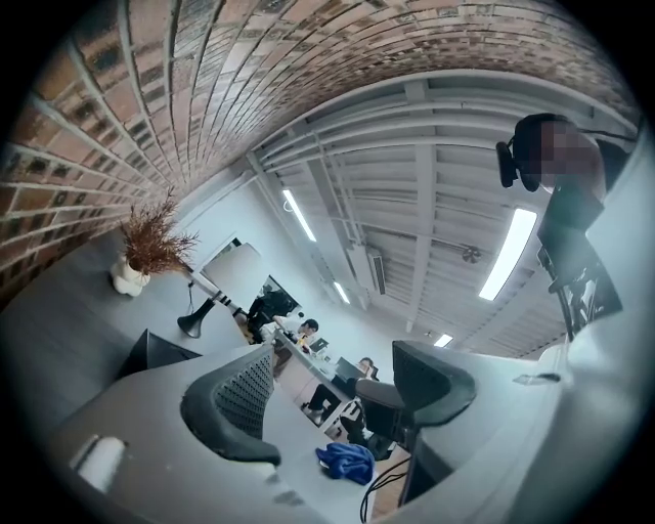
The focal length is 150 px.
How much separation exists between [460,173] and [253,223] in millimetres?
3821

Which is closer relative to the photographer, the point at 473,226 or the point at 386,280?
the point at 473,226

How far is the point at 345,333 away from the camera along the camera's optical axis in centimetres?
419.1

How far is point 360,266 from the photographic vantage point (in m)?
3.195

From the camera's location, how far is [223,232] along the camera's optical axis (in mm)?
2932

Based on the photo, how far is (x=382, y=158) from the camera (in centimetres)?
160.1

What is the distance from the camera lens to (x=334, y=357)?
1.632m

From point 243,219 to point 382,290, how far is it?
3.553 m

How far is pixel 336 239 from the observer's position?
3182 mm

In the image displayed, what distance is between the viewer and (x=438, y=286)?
245.6cm

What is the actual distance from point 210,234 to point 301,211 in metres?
2.041

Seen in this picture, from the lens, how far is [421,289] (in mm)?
2631

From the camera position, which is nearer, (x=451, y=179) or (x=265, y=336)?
(x=451, y=179)

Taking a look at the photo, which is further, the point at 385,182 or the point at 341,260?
the point at 341,260

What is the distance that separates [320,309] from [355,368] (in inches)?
145.46

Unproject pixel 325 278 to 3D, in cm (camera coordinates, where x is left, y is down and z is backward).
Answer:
(16.1, 46.4, -461.7)

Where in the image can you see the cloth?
(345, 461)

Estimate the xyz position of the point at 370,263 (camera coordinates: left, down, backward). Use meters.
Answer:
(-0.770, 0.000, -2.940)
